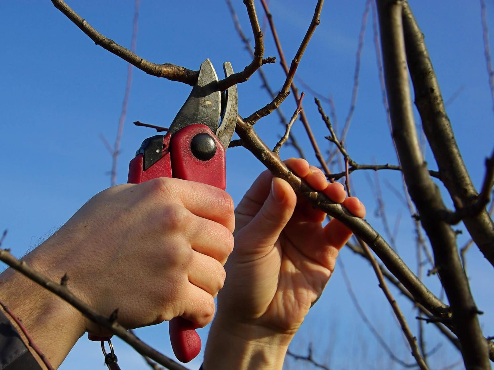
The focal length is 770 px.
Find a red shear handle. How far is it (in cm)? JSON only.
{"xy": [182, 170], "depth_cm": 54.5}
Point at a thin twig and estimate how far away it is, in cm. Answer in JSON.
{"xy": [373, 167], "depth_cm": 63.3}
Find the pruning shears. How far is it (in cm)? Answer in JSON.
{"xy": [191, 162], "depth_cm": 54.6}
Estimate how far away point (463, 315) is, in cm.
36.5
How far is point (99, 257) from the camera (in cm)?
46.3
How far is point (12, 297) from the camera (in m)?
0.47
